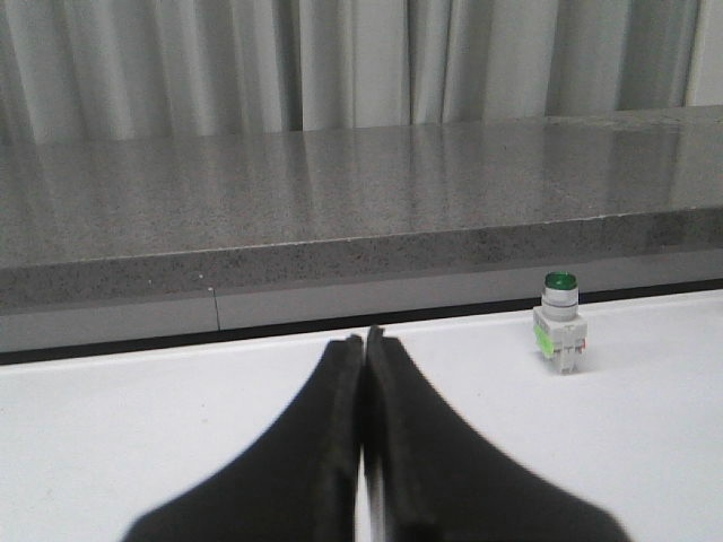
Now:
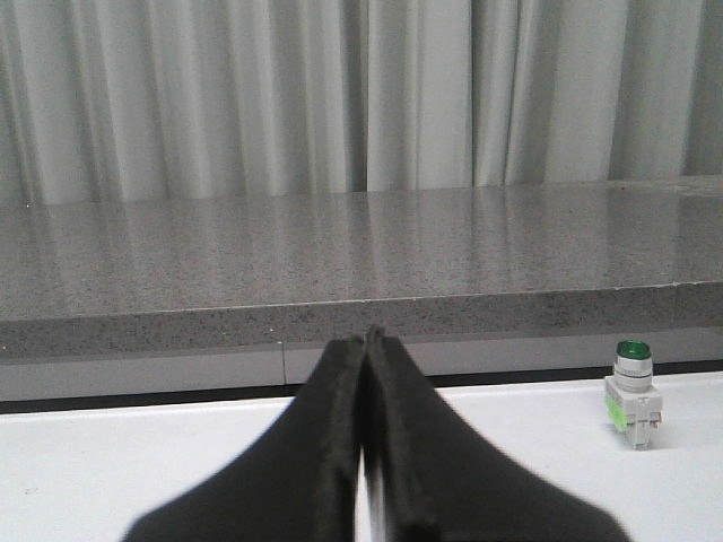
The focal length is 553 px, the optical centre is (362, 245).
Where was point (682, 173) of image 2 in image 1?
[616, 108]
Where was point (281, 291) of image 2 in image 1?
[210, 236]
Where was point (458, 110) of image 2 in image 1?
[394, 44]
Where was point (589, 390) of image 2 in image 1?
[518, 320]
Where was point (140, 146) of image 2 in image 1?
[51, 83]
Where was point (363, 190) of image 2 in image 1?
[298, 129]
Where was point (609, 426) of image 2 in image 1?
[537, 353]
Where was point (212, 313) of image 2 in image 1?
[135, 260]
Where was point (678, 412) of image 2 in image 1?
[601, 338]
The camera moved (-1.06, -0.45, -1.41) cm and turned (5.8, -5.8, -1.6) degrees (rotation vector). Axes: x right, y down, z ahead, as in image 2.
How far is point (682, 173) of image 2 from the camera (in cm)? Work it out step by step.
Same point in image 1: (616, 108)
Lens distortion: small
Corrected for the turn = (616, 108) rotated by (-5.8, 5.8, 1.6) degrees = (685, 169)
Disparity in y = 169 - 173 = -4 px, too small to triangulate
Depth ≈ 116.8 cm
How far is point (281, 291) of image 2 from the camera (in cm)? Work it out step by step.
Same point in image 1: (210, 236)
Lens distortion: small
Corrected for the turn = (210, 236) rotated by (-5.8, 5.8, 1.6) degrees = (268, 288)
Disparity in x = 268 - 281 = -13 px
Pixels from centre = 268 - 362 = -94 px
Depth = (focal length * move right - pixels from centre * move ahead) / disparity = (553 * (-1.06) - (-94) * (-1.41)) / (-13) = (-586.18 - 132.54) / (-13) = -718.72 / (-13) = 55.3 cm
